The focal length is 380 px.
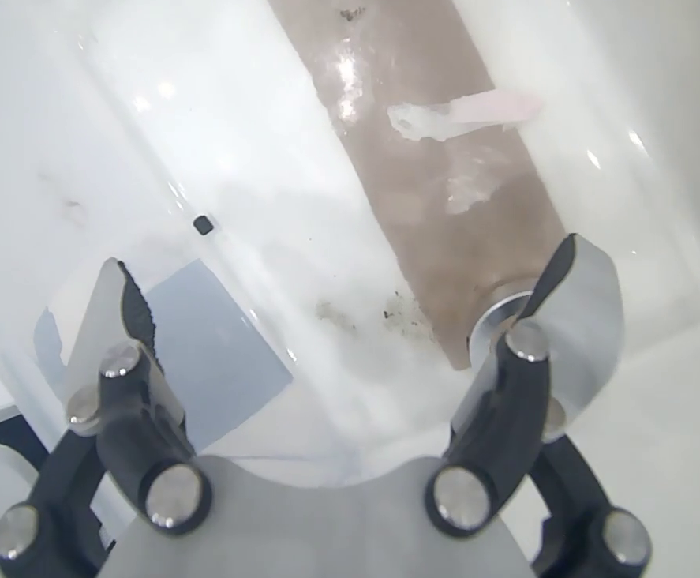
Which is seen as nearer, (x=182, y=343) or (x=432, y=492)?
(x=432, y=492)

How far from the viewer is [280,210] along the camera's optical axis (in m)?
0.164

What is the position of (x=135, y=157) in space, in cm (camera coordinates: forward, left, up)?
(17.3, 10.6, 6.4)

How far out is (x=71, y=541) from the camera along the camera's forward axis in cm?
6.6

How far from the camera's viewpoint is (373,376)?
182mm

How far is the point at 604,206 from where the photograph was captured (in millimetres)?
133

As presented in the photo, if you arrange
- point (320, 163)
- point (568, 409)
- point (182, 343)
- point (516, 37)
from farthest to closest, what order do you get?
1. point (182, 343)
2. point (320, 163)
3. point (516, 37)
4. point (568, 409)

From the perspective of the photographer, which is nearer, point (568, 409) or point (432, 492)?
point (432, 492)

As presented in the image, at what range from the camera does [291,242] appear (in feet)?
0.550

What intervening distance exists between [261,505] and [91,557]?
37 mm

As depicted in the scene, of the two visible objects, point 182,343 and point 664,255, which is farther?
point 182,343

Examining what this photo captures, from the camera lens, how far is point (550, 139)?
130mm

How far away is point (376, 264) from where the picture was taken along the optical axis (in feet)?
0.530

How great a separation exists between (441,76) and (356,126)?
3.6 centimetres

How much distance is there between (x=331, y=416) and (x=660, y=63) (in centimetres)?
19.2

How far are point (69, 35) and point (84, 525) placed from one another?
20.9 centimetres

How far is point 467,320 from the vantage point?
160mm

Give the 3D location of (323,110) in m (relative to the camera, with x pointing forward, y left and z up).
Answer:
(0.144, 0.010, 0.071)

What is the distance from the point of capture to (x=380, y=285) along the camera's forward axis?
6.47 inches

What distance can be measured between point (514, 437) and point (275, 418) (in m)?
0.155

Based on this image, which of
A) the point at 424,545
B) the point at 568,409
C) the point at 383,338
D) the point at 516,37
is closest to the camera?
the point at 424,545

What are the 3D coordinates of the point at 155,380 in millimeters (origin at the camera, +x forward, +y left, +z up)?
(82, 42, -20)

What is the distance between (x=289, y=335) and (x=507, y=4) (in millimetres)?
159
